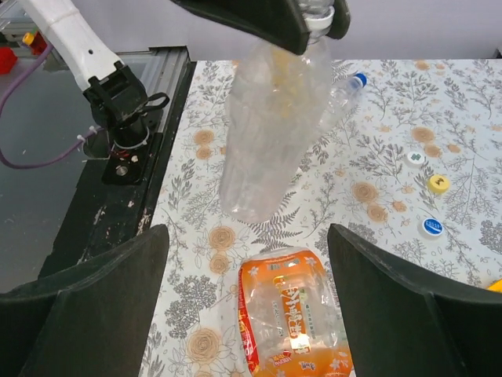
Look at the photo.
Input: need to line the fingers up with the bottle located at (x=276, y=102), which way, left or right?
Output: Right.
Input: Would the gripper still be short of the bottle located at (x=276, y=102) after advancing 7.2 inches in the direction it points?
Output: No.
